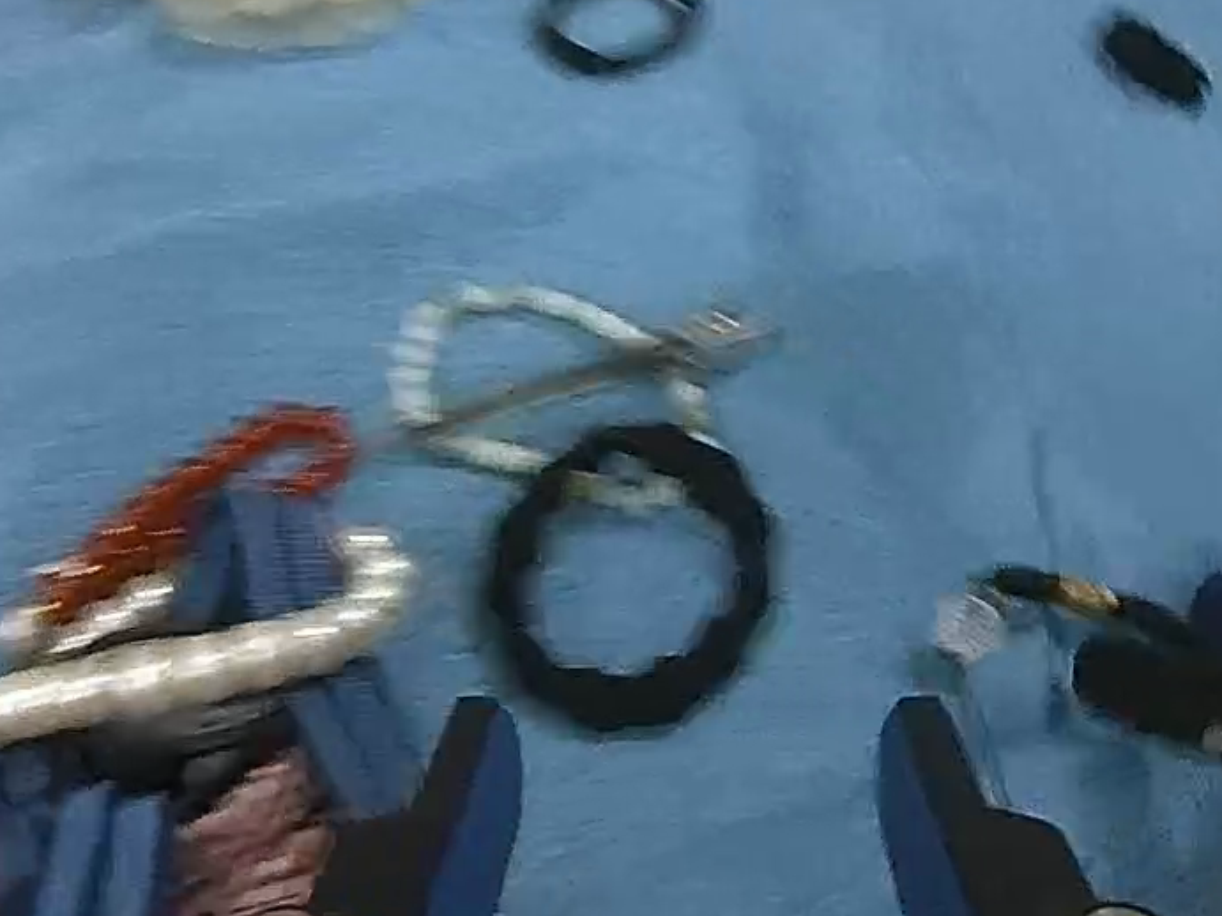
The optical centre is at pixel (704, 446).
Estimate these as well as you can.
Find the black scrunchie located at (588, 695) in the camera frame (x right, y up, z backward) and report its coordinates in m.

-0.020, -0.043, -0.183

